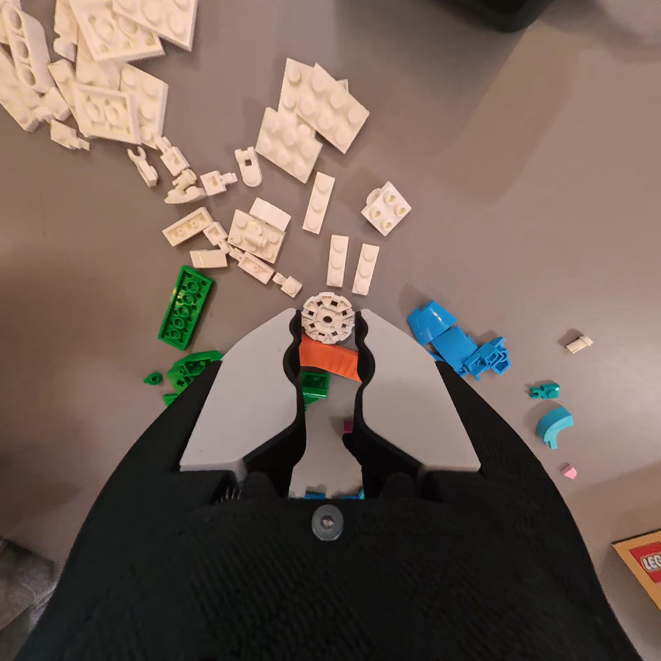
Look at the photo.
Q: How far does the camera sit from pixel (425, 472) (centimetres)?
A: Pixel (425, 472) sits about 6.2 centimetres away.
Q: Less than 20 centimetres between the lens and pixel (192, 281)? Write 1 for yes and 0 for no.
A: 1
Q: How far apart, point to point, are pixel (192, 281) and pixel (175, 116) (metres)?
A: Estimated: 0.069 metres.
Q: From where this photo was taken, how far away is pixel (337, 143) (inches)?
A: Somewhere near 4.3 inches.
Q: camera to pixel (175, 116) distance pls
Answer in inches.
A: Estimated at 4.5 inches.
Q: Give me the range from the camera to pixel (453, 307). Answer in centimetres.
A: 14.3 centimetres from the camera.
